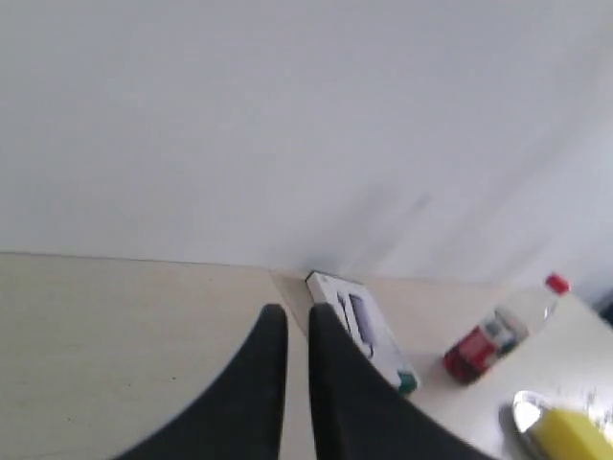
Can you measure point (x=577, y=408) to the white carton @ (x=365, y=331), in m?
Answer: About 0.477 m.
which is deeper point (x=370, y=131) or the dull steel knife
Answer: I don't see any dull steel knife in this image.
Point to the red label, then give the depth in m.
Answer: (x=488, y=345), 0.693 m
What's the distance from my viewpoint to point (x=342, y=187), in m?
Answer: About 0.646 m.
